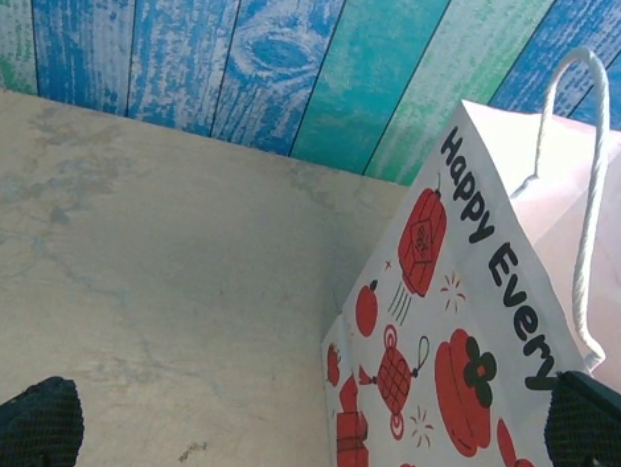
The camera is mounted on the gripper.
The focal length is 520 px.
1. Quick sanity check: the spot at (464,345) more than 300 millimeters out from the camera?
no
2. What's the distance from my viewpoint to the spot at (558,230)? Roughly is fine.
about 33 centimeters
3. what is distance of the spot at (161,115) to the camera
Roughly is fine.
about 58 centimeters
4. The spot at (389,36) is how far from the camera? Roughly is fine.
about 51 centimeters
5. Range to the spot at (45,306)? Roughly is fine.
about 40 centimeters
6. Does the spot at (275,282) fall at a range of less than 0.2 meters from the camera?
no
